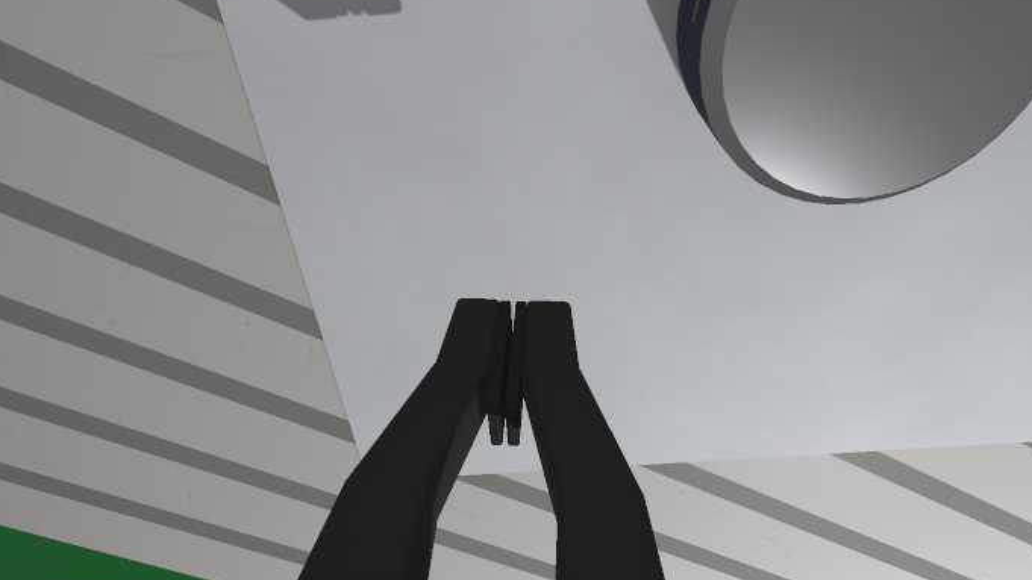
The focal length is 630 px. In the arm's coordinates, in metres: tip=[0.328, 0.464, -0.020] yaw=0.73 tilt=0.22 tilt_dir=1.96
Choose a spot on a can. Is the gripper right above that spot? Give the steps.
Can: pixel (879, 8)
Spot straight below the gripper: (516, 189)
Error right in the picture ≈ 0.079 m
Error up in the picture ≈ 0.062 m
Picture right, in the arm's axes = (cos(yaw), sin(yaw)) = (cos(0.73), sin(0.73)) = (0.745, 0.667)
Picture up, in the arm's axes = (-sin(yaw), cos(yaw)) = (-0.667, 0.745)
Move = error right × picture right + error up × picture up = 0.079 × (0.745, 0.667) + 0.062 × (-0.667, 0.745) = (0.018, 0.099) m
New position = tip + move = (0.328, 0.464) + (0.018, 0.099) = (0.346, 0.563) m
Distance to move = √(0.018² + 0.099²) = 0.101 m
Lined up (within 0.02 m)? 0.101 ≥ 0.02, so no
